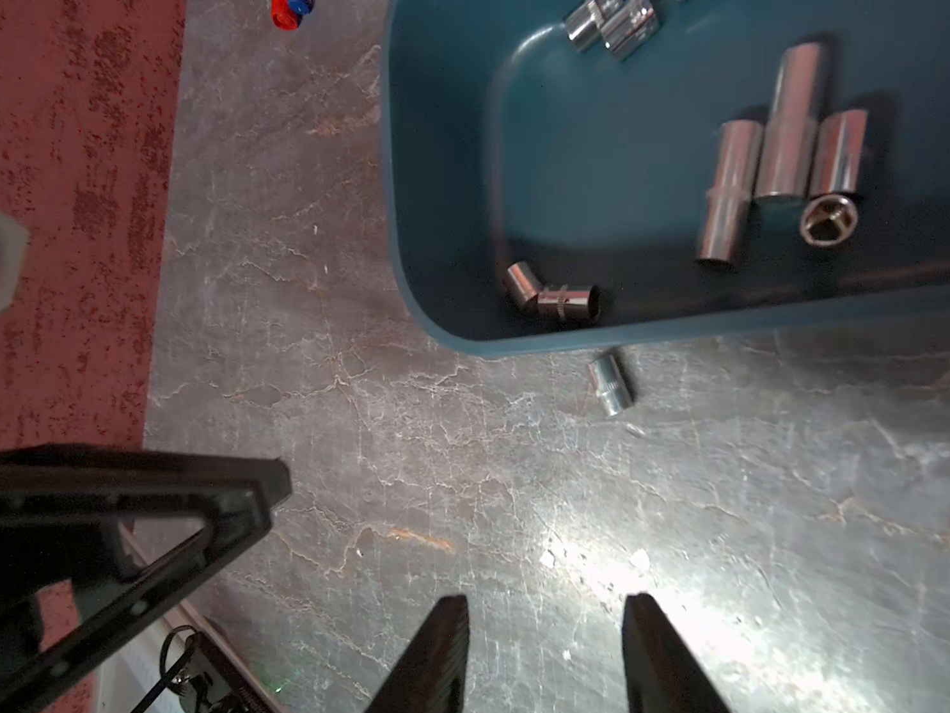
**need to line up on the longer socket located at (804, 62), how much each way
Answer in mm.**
That's 90 millimeters to the right and 112 millimeters up.

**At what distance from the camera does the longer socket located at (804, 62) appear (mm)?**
I'd say 148 millimeters.

